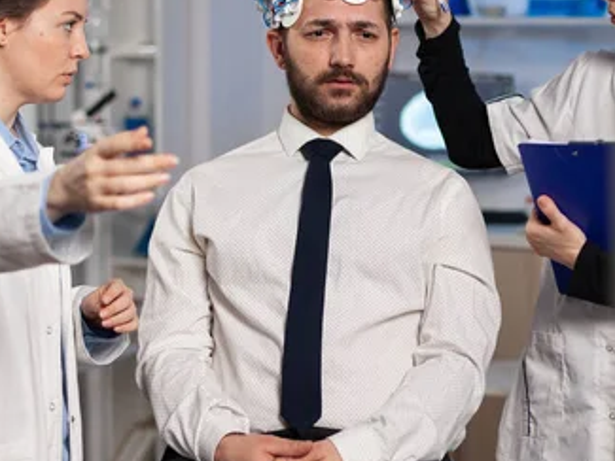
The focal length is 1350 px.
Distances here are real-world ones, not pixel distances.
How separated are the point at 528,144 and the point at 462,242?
22cm

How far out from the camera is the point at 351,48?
6.96 feet

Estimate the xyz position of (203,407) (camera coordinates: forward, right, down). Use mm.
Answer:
(1940, -148, 253)

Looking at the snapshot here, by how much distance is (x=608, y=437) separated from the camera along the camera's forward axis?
6.55ft

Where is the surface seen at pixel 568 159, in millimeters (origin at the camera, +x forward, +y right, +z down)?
(1883, 366, -100)

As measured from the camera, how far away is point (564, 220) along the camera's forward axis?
194 cm

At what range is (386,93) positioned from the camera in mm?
4253

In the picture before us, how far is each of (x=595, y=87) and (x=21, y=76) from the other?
879 millimetres

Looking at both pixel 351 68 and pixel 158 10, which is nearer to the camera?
pixel 351 68

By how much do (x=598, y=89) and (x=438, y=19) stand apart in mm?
295

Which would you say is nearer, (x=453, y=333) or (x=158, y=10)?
(x=453, y=333)

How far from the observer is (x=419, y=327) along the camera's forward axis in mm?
2064

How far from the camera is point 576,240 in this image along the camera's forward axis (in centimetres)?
192

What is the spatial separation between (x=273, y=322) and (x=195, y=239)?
0.20 metres

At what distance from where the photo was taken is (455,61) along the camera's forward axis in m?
2.22

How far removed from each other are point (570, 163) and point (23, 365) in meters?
0.80

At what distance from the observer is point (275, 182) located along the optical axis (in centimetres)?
213

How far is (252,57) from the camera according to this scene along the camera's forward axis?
447 cm

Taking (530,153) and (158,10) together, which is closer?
(530,153)

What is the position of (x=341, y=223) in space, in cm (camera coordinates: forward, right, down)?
(207, 5, -1)

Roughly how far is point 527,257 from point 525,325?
20 centimetres
